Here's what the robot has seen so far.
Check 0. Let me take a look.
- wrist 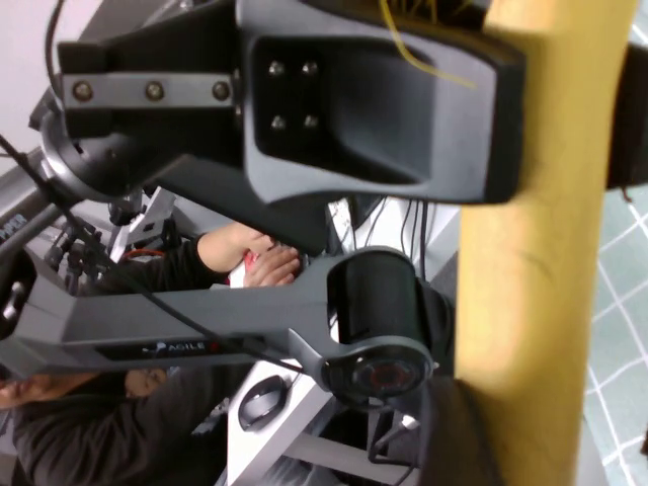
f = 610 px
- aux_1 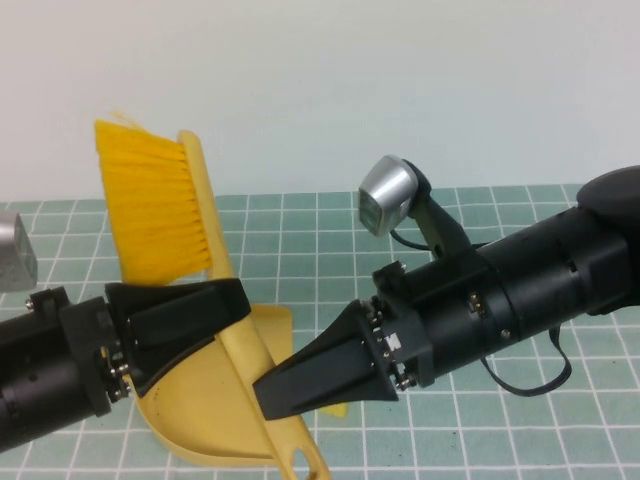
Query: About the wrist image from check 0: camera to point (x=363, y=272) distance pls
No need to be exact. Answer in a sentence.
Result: The distance between the lens and point (x=363, y=272) is 419 millimetres.
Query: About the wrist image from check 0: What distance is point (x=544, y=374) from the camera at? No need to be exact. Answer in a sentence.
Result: The camera sees point (x=544, y=374) at a depth of 109 millimetres.
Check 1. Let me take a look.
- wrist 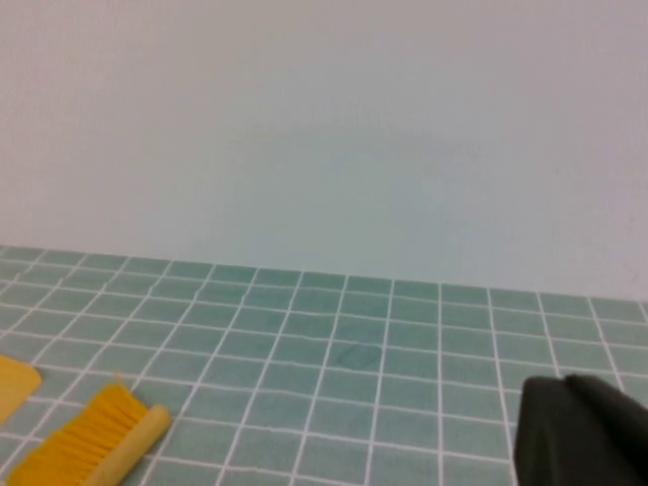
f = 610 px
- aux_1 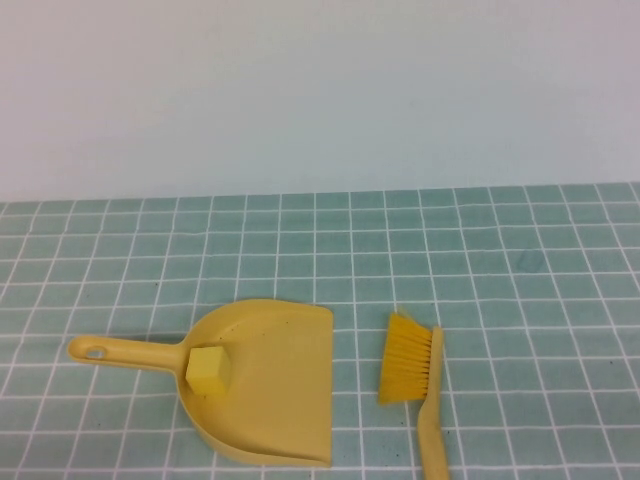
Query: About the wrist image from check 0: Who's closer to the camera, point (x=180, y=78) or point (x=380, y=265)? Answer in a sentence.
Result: Of point (x=180, y=78) and point (x=380, y=265), the lower depth value goes to point (x=180, y=78).
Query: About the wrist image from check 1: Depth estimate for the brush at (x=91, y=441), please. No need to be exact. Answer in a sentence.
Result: Looking through the camera, the brush at (x=91, y=441) is about 401 millimetres away.
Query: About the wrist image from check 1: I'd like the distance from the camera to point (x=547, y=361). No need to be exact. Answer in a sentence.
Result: From where the picture was taken, point (x=547, y=361) is about 496 millimetres away.
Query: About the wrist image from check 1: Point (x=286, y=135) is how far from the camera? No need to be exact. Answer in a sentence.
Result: The depth of point (x=286, y=135) is 530 millimetres.
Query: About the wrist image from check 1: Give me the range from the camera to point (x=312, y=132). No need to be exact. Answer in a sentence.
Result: The z-distance from the camera to point (x=312, y=132) is 524 millimetres.
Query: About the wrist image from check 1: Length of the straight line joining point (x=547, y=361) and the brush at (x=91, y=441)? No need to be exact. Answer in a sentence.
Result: Measured in 3D, the distance from point (x=547, y=361) to the brush at (x=91, y=441) is 345 millimetres.
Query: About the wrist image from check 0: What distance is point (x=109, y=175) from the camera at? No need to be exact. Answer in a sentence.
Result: Relative to the camera, point (x=109, y=175) sits at a depth of 308 millimetres.
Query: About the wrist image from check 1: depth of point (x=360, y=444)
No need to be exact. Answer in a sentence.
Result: Relative to the camera, point (x=360, y=444) sits at a depth of 414 millimetres.
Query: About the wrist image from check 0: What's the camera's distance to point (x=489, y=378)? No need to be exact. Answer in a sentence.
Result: By my estimate, point (x=489, y=378) is 113 millimetres from the camera.
